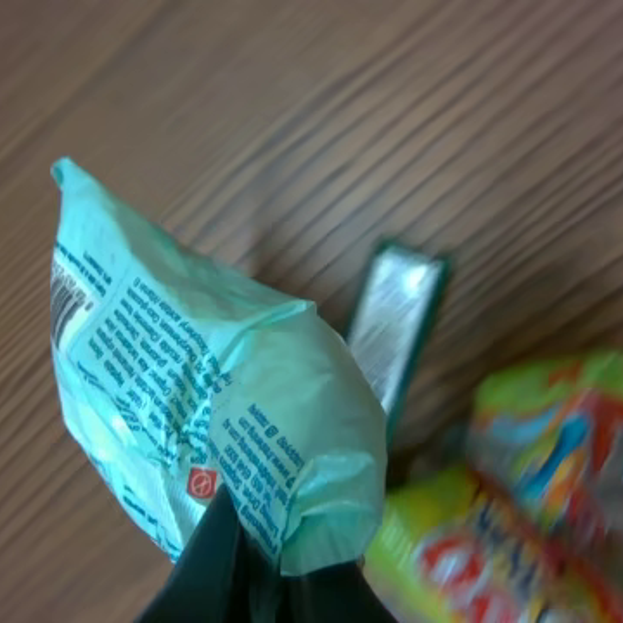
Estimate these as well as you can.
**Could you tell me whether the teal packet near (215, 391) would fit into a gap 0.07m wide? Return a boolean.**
true

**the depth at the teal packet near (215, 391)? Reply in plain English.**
Seen from the camera, the teal packet near (215, 391) lies at a depth of 8.9cm.

